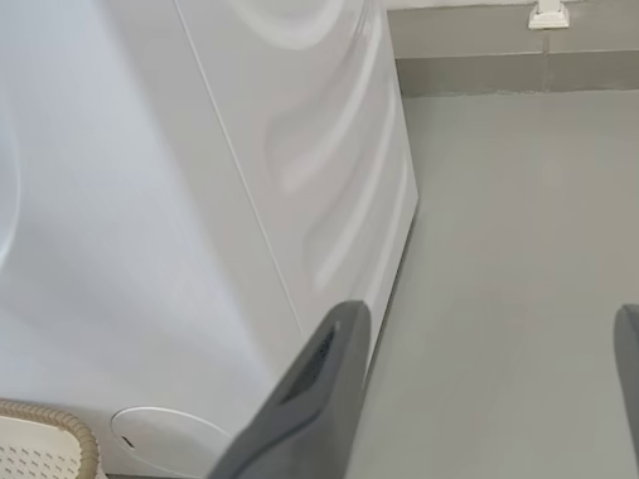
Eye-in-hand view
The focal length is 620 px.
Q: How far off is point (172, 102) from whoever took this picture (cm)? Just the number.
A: 31.6
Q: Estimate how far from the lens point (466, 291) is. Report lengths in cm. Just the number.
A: 64.0
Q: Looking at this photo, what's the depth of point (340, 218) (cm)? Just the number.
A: 51.5
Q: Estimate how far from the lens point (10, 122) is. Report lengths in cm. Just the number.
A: 33.3
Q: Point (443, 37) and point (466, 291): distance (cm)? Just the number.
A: 51.4
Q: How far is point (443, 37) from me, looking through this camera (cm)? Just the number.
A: 97.6
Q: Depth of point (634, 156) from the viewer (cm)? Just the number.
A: 72.8
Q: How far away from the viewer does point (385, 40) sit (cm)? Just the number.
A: 61.7
